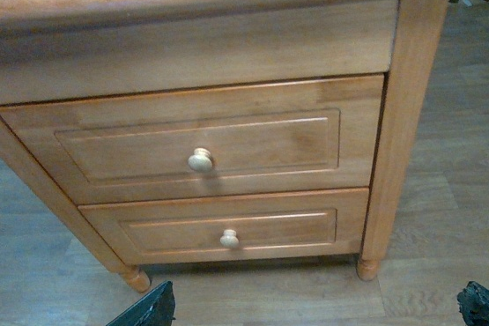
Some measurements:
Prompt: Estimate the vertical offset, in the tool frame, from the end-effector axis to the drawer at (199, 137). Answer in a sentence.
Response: The TCP, moving up or down in the gripper frame to center on the drawer at (199, 137), needs to go 4.4 centimetres down.

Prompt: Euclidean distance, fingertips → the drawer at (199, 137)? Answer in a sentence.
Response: The straight-line distance between the gripper tips and the drawer at (199, 137) is 29.2 centimetres.

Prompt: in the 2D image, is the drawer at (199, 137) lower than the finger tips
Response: No.

